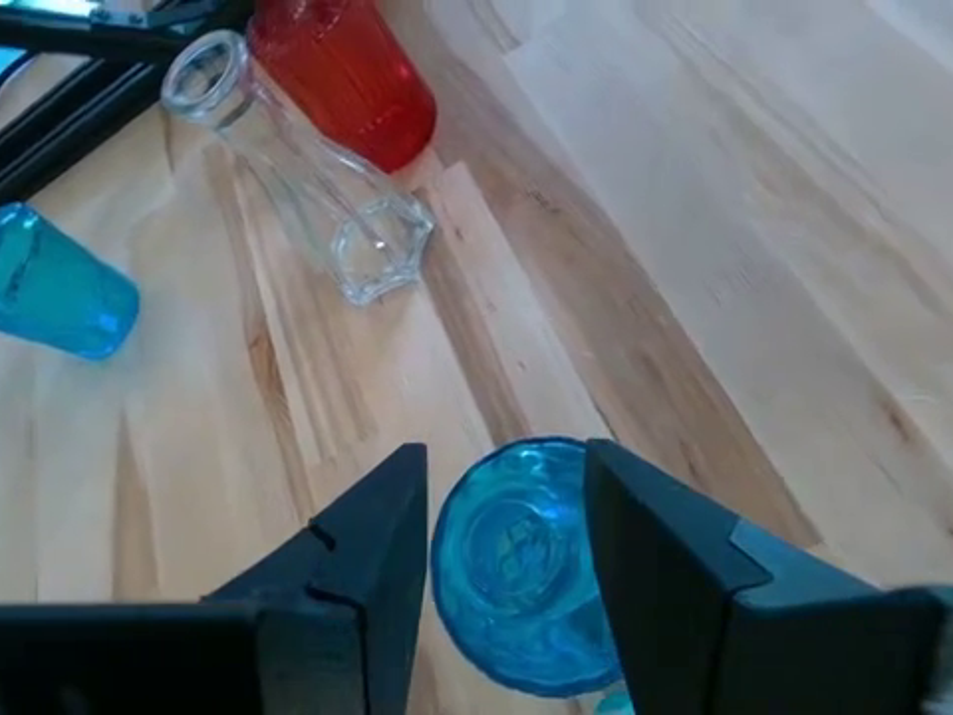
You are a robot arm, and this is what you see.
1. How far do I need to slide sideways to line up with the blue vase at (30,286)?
Approximately 23.2 centimetres to the left.
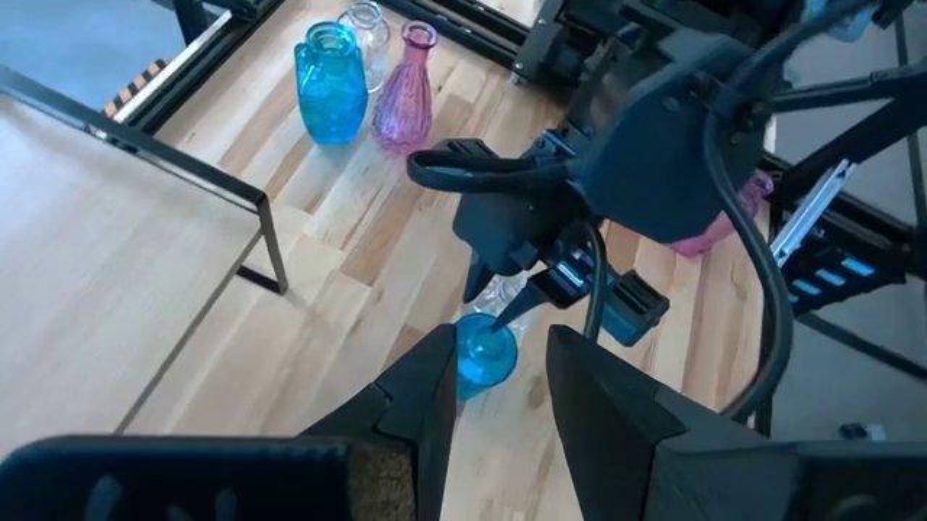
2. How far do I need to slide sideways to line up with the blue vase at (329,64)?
Approximately 14.2 centimetres to the left.
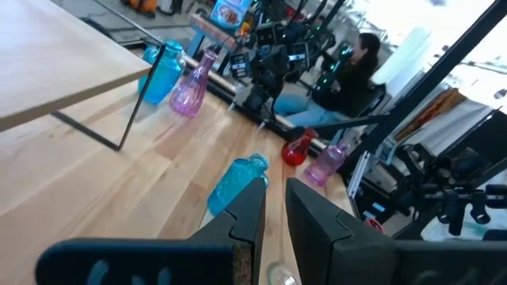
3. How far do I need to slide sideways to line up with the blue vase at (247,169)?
Approximately 2.2 centimetres to the left.
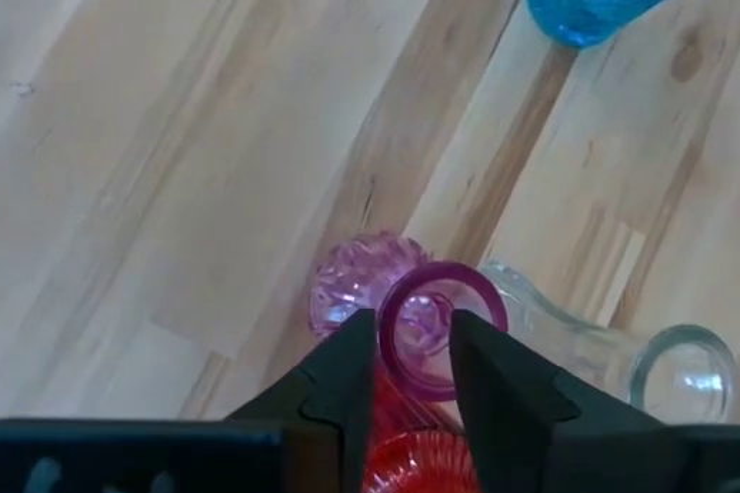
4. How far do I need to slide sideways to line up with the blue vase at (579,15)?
Approximately 9.1 centimetres to the right.
